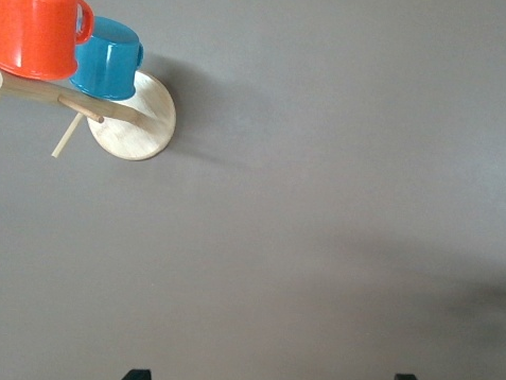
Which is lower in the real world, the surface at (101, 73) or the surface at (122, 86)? surface at (122, 86)
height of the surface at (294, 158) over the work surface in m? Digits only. 0.000
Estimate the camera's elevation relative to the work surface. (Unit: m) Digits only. 0.641
